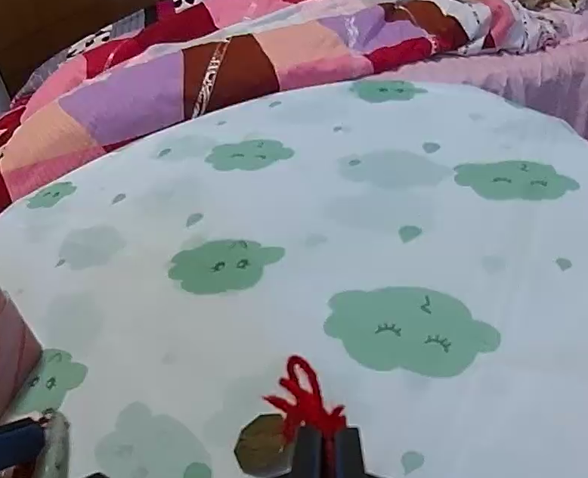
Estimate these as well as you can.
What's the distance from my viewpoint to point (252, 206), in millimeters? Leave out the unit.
279
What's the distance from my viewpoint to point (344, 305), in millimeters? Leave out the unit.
197
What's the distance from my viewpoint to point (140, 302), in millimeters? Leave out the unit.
235
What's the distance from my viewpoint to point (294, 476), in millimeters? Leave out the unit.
90
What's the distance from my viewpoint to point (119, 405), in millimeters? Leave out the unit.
182
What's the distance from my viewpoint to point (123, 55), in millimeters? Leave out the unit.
1012
